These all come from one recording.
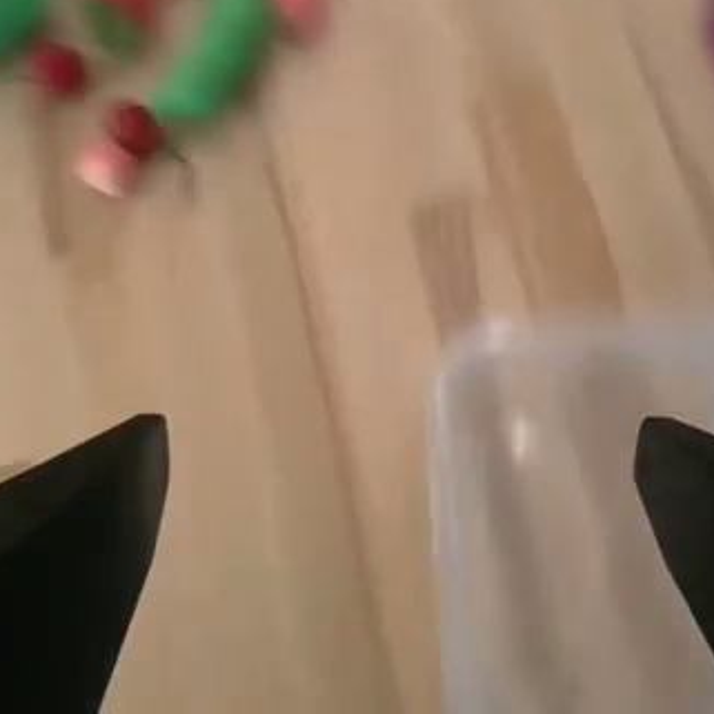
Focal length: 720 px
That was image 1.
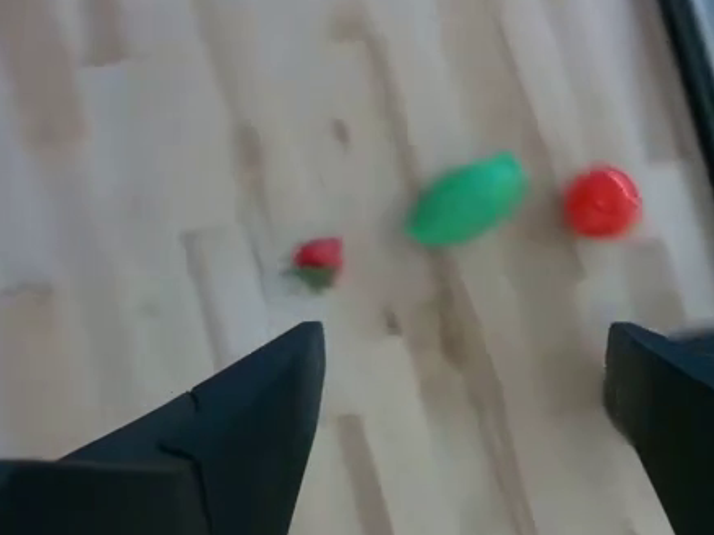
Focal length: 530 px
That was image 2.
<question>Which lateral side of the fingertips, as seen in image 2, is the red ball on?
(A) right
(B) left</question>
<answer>(A) right</answer>
